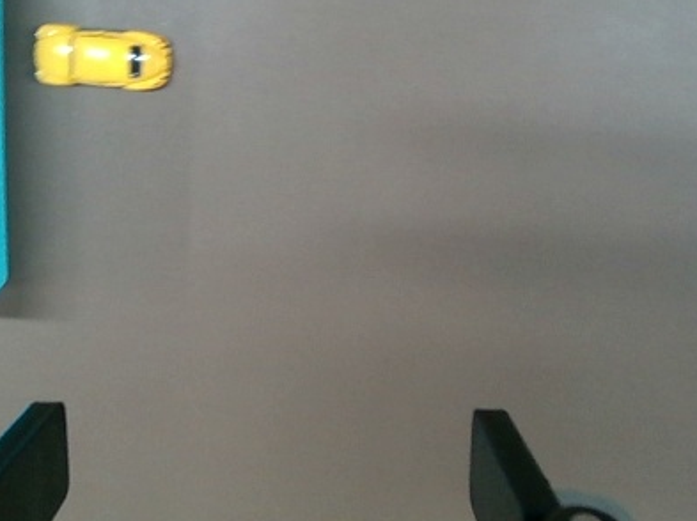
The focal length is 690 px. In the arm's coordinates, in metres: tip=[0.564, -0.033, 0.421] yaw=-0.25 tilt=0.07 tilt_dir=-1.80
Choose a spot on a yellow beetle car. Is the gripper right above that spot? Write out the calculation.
Yellow beetle car: at (73, 55)
Where the gripper would land: (301, 184)
Offset right in the picture ≈ -0.177 m
Offset up in the picture ≈ 0.108 m
Picture right, in the arm's axes = (cos(yaw), sin(yaw)) = (cos(-0.25), sin(-0.25)) = (0.969, -0.247)
Picture up, in the arm's axes = (-sin(yaw), cos(yaw)) = (0.247, 0.969)
Move = offset right × picture right + offset up × picture up = -0.177 × (0.969, -0.247) + 0.108 × (0.247, 0.969) = (-0.145, 0.148) m
Target = tip + move = (0.564, -0.033) + (-0.145, 0.148) = (0.419, 0.115) m
Length of the move = √((-0.145)² + 0.148²) = 0.207 m
Lined up (within 0.02 m)? 0.207 ≥ 0.02, so no
